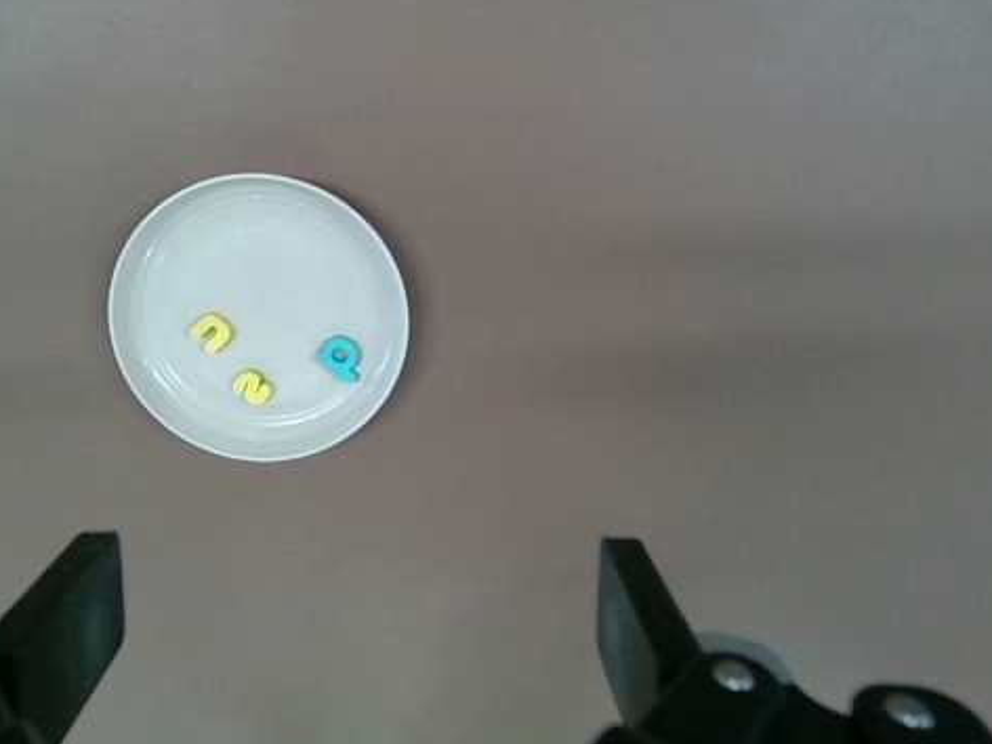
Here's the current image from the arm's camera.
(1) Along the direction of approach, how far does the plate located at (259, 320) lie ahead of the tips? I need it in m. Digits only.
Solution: 0.394
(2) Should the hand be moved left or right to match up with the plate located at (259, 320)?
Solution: left
